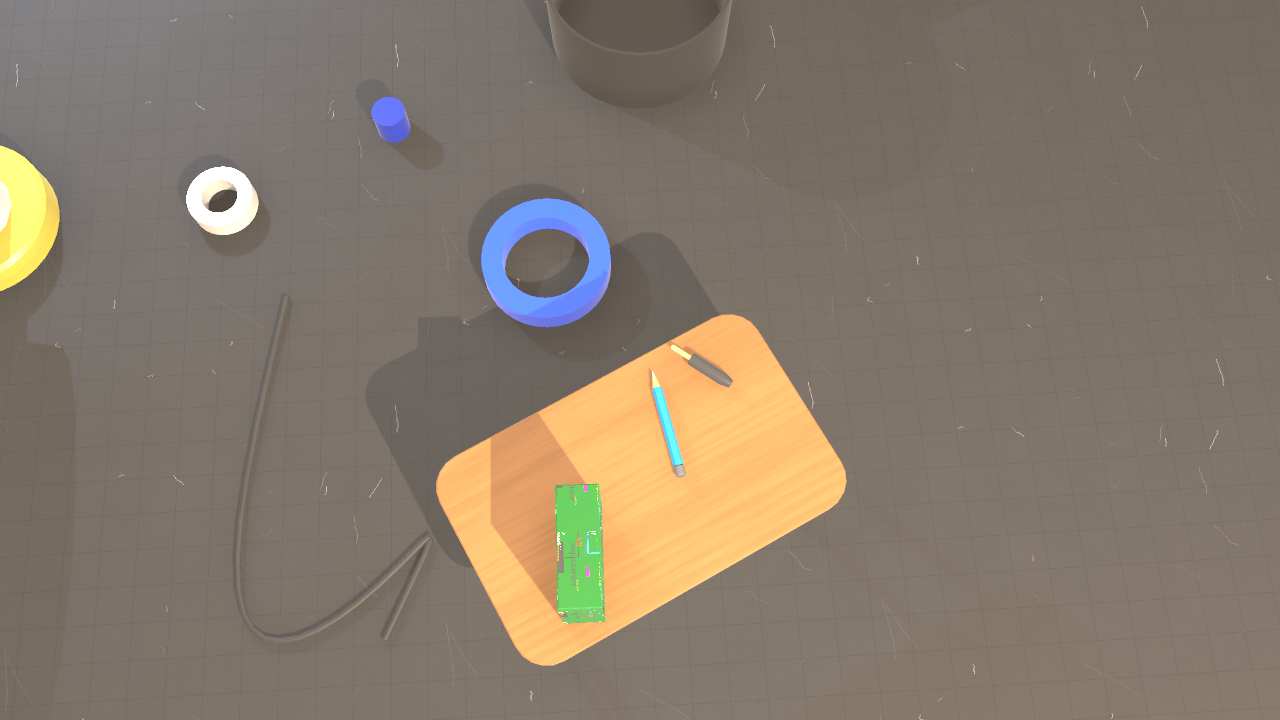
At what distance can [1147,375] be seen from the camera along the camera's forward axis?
3.614ft

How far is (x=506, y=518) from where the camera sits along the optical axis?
94.6 centimetres

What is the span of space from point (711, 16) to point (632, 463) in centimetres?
48.2

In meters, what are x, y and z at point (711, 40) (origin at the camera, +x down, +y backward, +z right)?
(-0.283, -1.125, 0.063)

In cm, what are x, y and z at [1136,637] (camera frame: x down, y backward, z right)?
(22.5, -103.2, 40.3)

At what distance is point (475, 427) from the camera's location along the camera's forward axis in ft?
3.567

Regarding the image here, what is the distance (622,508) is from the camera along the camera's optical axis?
0.948 metres

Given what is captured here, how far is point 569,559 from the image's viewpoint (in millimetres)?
855

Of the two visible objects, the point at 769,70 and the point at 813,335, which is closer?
the point at 813,335

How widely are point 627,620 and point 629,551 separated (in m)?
0.050

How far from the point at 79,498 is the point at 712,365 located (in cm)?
54.6

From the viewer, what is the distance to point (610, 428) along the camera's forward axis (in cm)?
96.7

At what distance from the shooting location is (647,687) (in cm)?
101.9

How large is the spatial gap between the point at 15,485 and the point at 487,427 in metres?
0.399

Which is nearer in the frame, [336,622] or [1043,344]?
[336,622]

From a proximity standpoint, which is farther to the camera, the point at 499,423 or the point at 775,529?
the point at 499,423

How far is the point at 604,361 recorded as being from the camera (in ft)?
3.628
